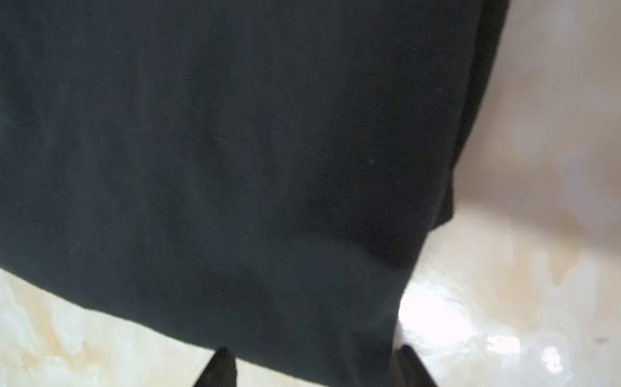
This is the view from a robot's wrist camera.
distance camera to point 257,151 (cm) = 13.7
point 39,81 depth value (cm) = 16.7
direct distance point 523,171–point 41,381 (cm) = 27.9
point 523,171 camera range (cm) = 12.5
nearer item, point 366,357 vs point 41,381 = point 366,357
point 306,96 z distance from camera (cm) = 12.7
